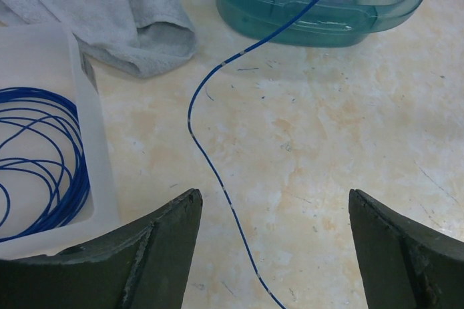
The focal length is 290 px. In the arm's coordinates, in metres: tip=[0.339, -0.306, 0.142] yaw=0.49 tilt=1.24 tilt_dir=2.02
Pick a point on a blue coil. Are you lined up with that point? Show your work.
Blue coil: at (64, 206)
Spot straight below the gripper: (257, 230)
Error right in the image ≈ -0.158 m
Error up in the image ≈ 0.012 m
Image right, in the arm's axes = (cos(yaw), sin(yaw)) = (cos(0.49), sin(0.49)) = (0.882, 0.471)
Image up, in the arm's axes = (-sin(yaw), cos(yaw)) = (-0.471, 0.882)
Move = error right * image right + error up * image up = -0.158 * (0.882, 0.471) + 0.012 * (-0.471, 0.882) = (-0.145, -0.064) m
Goal = tip + move = (0.339, -0.306) + (-0.145, -0.064) = (0.194, -0.370) m
Distance to move = sqrt((-0.145)^2 + (-0.064)^2) = 0.158 m
Lined up (within 0.02 m)? 0.158 >= 0.02, so no
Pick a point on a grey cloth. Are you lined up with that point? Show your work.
Grey cloth: at (135, 33)
Spot straight below the gripper: (257, 230)
Error right in the image ≈ -0.130 m
Error up in the image ≈ 0.186 m
Image right, in the arm's axes = (cos(yaw), sin(yaw)) = (cos(0.49), sin(0.49)) = (0.882, 0.471)
Image up, in the arm's axes = (-sin(yaw), cos(yaw)) = (-0.471, 0.882)
Move = error right * image right + error up * image up = -0.130 * (0.882, 0.471) + 0.186 * (-0.471, 0.882) = (-0.202, 0.103) m
Goal = tip + move = (0.339, -0.306) + (-0.202, 0.103) = (0.137, -0.203) m
Distance to move = sqrt((-0.202)^2 + 0.103^2) = 0.227 m
Lined up (within 0.02 m)? 0.227 >= 0.02, so no
